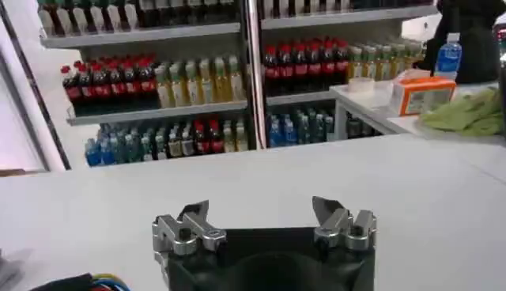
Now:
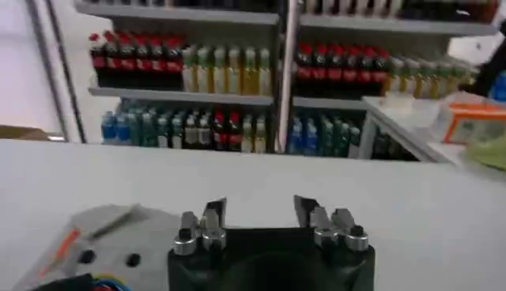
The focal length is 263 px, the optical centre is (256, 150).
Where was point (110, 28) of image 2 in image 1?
[80, 59]
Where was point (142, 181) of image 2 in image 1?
[137, 191]
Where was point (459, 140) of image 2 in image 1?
[413, 111]
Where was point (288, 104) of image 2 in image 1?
[262, 104]
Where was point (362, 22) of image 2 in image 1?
[318, 19]
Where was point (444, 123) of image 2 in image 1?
[399, 99]
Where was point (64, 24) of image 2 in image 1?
[31, 61]
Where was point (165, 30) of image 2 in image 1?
[134, 52]
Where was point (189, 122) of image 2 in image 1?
[171, 136]
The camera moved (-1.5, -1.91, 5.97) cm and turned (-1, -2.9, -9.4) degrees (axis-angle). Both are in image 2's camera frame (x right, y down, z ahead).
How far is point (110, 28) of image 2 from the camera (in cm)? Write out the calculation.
Match in image 1: (80, 59)
Lens distortion: small
Without the rotation = (80, 59) rotated by (1, 2.9, 9.4) degrees = (114, 31)
Shift in x = 114 − 110 = 4 px, too small to triangulate
Depth by eye ≈ 171.1 cm
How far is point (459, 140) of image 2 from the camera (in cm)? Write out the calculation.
Match in image 1: (413, 111)
Lens distortion: small
Without the rotation = (413, 111) rotated by (1, 2.9, 9.4) degrees = (437, 133)
Shift in x = 437 − 459 = -22 px
Pixels from centre = 437 − 256 = 181 px
Depth = (focal length × move right − pixels from centre × move ahead) / shift = (263 × (-1.5) − 181 × 5.97) / (-22) = (-394.5 − 1080.57) / (-22) = -1475.07 / (-22) = 67.0 cm
